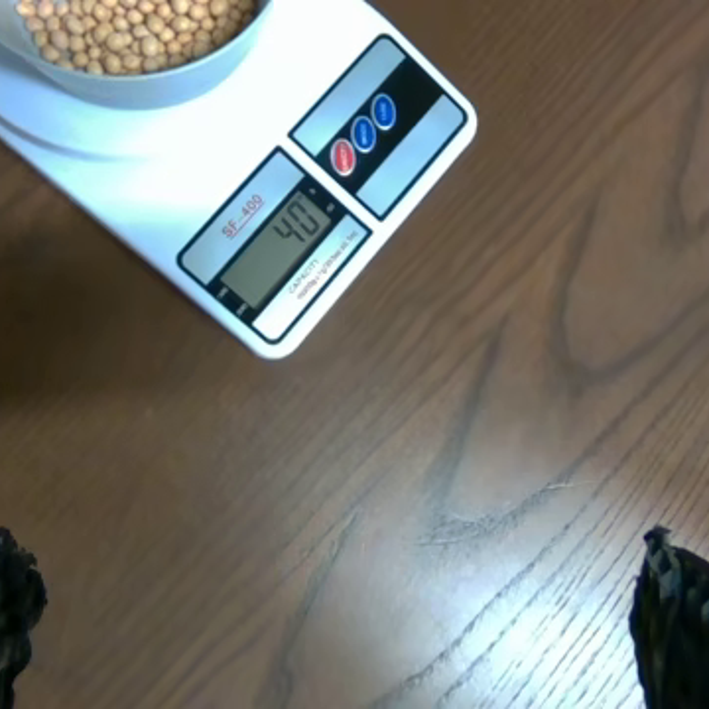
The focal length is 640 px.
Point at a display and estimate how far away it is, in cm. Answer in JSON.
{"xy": [286, 239], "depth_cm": 27.4}
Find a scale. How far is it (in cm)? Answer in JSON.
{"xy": [255, 186], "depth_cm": 27.1}
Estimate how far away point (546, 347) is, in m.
0.30
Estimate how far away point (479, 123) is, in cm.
31.2
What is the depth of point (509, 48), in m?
0.32
